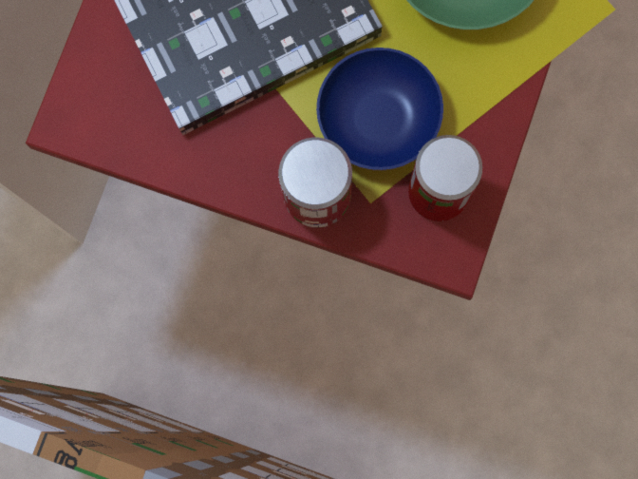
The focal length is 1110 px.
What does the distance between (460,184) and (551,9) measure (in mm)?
282

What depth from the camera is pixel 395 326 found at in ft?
6.95

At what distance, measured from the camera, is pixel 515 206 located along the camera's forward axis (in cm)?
215.4

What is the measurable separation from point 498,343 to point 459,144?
1.06 meters

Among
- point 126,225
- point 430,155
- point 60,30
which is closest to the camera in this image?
point 430,155

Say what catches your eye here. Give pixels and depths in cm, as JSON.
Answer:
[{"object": "book", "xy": [239, 47], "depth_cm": 122.0}, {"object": "can", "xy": [316, 182], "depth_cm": 111.4}, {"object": "bowl", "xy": [380, 107], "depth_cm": 123.4}]

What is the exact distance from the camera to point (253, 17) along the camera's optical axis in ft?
4.02

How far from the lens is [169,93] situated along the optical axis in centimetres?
121.3

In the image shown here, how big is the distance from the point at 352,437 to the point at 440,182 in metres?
1.07

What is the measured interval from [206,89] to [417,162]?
26.0 centimetres

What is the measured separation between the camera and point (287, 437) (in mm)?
2087

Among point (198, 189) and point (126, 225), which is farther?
point (126, 225)

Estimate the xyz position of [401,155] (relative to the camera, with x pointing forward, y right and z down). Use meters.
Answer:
(1.213, 0.089, -0.091)

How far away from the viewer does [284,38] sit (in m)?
1.22

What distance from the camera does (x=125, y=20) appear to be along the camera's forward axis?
1228mm

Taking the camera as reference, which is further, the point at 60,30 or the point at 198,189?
the point at 60,30

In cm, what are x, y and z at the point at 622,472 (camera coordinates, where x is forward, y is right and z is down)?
(206.6, 55.8, 42.9)

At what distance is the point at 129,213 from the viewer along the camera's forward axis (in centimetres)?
216.6
